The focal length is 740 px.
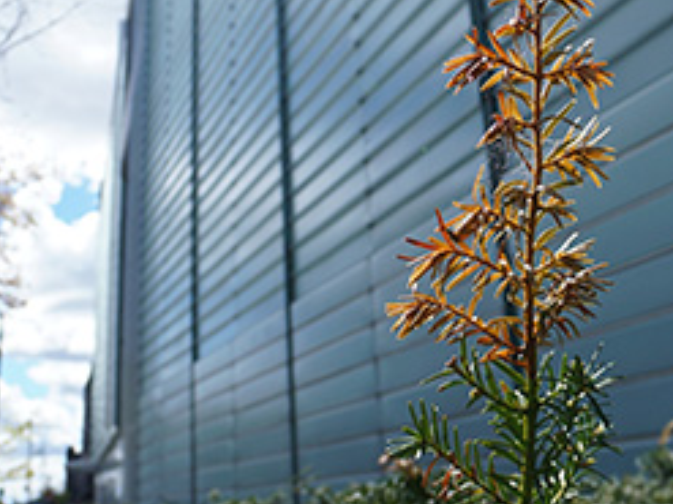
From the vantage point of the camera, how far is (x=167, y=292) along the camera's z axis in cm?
1907

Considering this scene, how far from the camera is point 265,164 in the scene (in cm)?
1170

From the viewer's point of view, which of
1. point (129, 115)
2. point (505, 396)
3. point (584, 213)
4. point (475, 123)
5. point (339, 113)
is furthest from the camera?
point (129, 115)

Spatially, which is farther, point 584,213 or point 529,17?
point 584,213

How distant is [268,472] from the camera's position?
10.8 metres

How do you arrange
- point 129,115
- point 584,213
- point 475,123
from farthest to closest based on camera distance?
point 129,115
point 475,123
point 584,213

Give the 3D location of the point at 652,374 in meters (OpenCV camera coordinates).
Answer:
(1.96, 0.76, 4.35)

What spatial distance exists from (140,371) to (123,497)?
20.7 feet

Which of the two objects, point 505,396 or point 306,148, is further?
point 306,148

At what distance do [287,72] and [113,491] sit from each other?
2711 centimetres

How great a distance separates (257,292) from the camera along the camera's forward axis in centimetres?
1187

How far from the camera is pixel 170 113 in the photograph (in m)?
20.3

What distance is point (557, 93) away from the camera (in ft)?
16.0

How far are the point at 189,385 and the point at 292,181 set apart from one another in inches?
286

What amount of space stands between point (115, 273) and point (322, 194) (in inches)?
995

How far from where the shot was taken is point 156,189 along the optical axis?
2118 cm

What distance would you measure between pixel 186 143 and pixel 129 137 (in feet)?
37.6

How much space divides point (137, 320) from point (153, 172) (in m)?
5.07

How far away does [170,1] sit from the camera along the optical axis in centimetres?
2103

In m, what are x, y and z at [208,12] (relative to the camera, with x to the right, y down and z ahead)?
(-2.64, -5.23, 16.52)

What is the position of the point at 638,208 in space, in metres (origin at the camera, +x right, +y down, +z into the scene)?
(1.94, -0.28, 4.45)

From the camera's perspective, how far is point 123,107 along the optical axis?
34.5 m

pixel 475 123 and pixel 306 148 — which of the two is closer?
pixel 475 123
